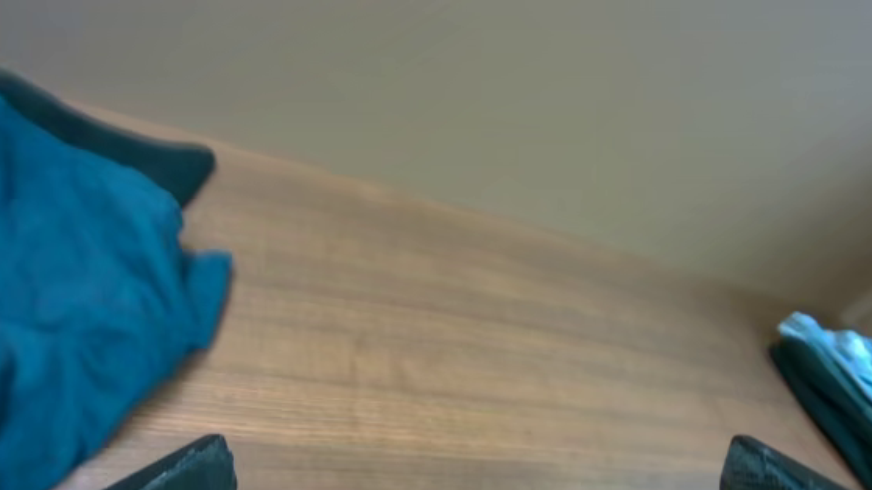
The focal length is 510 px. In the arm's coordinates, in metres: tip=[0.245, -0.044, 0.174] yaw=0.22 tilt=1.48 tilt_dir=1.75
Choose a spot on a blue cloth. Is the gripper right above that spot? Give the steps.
Blue cloth: pixel (101, 301)
Going straight down, the gripper lands: below the image
Offset right in the image ≈ -0.171 m
Offset up in the image ≈ 0.181 m
Image right, in the arm's axes = (cos(yaw), sin(yaw)) = (cos(0.22), sin(0.22)) = (0.976, 0.218)
Image up, in the arm's axes = (-sin(yaw), cos(yaw)) = (-0.218, 0.976)
Move = offset right · image right + offset up · image up = -0.171 · (0.976, 0.218) + 0.181 · (-0.218, 0.976) = (-0.206, 0.139) m
Target = tip + move = (0.245, -0.044) + (-0.206, 0.139) = (0.039, 0.095) m
Length of the move = √((-0.206)² + 0.139²) = 0.249 m
Lined up (within 0.02 m)? 0.249 ≥ 0.02, so no
